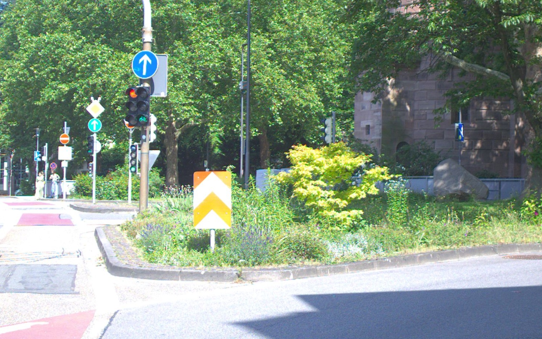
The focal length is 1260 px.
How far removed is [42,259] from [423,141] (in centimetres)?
4344

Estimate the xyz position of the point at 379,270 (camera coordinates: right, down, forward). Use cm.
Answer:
(149, 138, 1743)

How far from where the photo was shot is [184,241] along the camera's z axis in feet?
60.3

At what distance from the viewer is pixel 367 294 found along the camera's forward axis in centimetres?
1440

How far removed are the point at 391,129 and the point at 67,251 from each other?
4102cm

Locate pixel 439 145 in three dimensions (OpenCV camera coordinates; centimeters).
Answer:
(747, -107, 5623)

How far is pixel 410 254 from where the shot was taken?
18337 millimetres

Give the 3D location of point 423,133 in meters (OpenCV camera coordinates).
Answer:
(7.42, -1.72, 61.78)

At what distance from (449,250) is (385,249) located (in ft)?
3.78

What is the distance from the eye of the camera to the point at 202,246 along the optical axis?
17176 millimetres

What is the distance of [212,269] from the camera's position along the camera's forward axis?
1622cm

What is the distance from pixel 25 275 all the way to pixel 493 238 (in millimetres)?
7505

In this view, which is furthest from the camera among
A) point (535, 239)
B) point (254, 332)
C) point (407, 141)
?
point (407, 141)

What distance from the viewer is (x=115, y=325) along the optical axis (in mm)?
11763

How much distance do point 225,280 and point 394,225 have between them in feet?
21.6

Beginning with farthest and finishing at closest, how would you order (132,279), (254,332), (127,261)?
(127,261) → (132,279) → (254,332)

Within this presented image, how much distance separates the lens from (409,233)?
19.2m

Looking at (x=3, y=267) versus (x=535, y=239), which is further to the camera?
(x=535, y=239)

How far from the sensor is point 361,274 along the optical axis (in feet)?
55.8

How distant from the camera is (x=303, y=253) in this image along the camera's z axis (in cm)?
1711

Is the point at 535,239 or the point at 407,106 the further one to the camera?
the point at 407,106

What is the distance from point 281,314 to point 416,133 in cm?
4956

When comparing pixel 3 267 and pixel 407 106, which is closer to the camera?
pixel 3 267
